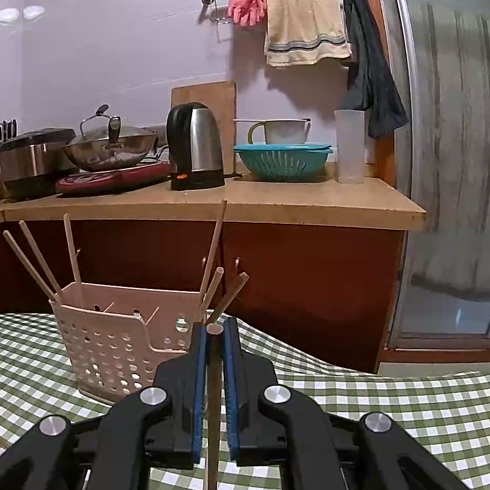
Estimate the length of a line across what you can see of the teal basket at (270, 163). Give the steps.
Physical span: about 23.5 cm
Edges: (243, 162), (325, 162)
Span in the image = 325 - 243 = 82 px
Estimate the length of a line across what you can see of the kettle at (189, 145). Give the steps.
Physical span: about 13.6 cm
Edges: (168, 147), (220, 143)
Span in the image = sqrt((220 - 168)^2 + (147 - 143)^2) = 52 px
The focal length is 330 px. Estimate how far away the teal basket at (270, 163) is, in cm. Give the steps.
Distance from the camera = focal length * physical span / span in the image = 330 * 23.5 / 82 = 94.6 cm
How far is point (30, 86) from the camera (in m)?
1.359
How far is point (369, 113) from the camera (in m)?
0.883
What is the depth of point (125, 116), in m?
1.246
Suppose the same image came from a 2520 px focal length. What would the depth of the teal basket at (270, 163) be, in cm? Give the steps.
Distance from the camera = focal length * physical span / span in the image = 2520 * 23.5 / 82 = 722.2 cm
